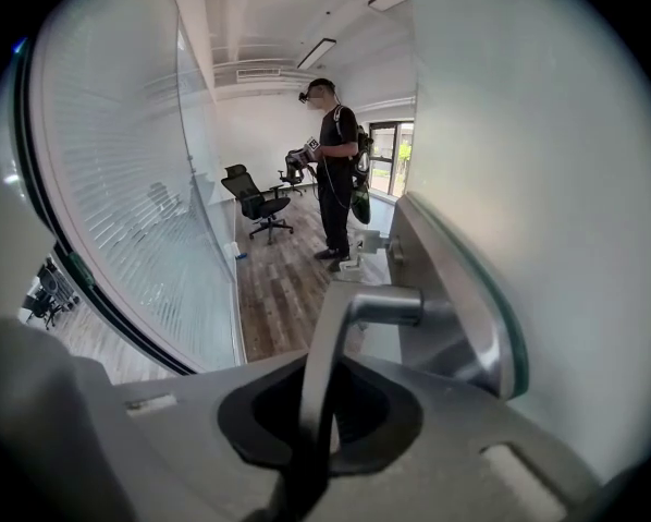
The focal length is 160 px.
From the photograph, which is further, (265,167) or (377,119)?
(265,167)

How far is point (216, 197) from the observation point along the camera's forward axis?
64.15 inches

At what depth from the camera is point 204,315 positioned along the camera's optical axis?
70.3 centimetres

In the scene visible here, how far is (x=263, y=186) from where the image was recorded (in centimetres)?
391.7

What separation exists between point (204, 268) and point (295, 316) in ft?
2.456

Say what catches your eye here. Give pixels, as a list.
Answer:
- door handle [357,311]

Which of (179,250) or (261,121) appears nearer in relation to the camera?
(179,250)

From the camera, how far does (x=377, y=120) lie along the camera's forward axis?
9.819 feet

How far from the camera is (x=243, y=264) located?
5.891 feet

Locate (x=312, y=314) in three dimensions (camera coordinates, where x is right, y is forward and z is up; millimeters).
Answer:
(-101, 1275, -427)

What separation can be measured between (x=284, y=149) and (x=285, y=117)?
33.17 inches

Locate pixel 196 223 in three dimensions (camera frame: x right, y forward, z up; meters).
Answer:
(-0.873, 0.941, 0.256)

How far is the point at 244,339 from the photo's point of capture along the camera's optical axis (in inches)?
42.46

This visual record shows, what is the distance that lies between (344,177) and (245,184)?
1.596 metres

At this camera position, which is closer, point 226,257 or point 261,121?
point 226,257

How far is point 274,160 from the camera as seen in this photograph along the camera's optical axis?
3728 mm

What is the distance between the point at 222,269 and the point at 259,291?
38.7 centimetres

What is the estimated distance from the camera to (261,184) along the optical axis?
12.695 ft
